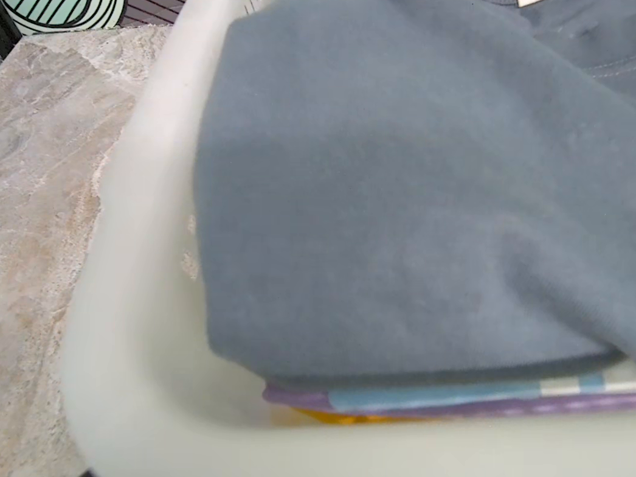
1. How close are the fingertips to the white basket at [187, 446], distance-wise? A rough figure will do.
0.04 metres.
